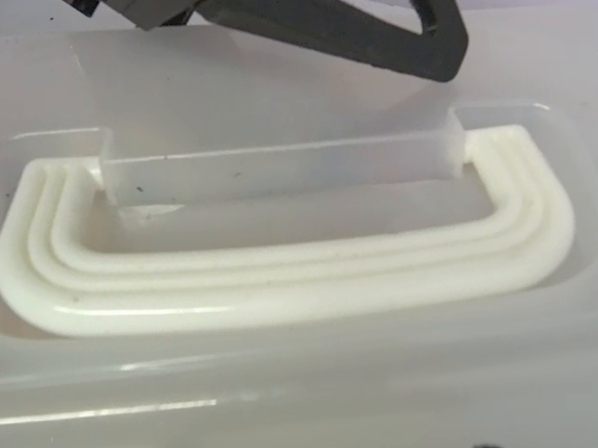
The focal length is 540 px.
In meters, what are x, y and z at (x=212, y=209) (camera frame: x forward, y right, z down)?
(0.152, -0.023, -0.004)

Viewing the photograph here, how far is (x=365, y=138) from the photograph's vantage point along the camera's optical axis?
0.157 meters

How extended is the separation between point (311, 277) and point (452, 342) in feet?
0.112

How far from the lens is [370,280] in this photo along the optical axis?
12.3cm

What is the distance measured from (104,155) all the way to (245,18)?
5.8 centimetres

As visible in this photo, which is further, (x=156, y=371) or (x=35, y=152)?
(x=35, y=152)

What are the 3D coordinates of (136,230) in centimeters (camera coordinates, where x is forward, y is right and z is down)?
(14.7, -4.3, 0.1)

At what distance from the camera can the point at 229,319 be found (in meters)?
0.124

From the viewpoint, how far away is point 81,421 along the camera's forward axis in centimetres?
11.6

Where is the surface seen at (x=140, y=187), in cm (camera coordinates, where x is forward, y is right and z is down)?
(15.1, -4.3, -1.0)

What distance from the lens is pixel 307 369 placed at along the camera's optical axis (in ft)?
0.382

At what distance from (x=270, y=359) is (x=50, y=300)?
0.166 feet

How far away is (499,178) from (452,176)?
0.015 m

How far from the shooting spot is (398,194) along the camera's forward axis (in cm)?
15.6

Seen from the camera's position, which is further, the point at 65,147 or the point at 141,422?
the point at 65,147

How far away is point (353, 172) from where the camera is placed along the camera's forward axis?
0.516 ft

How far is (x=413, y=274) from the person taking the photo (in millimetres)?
123

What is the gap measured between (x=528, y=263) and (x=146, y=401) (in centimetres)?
8.8

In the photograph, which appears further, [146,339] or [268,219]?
[268,219]

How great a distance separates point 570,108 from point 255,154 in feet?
0.329

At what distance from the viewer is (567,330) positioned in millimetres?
113
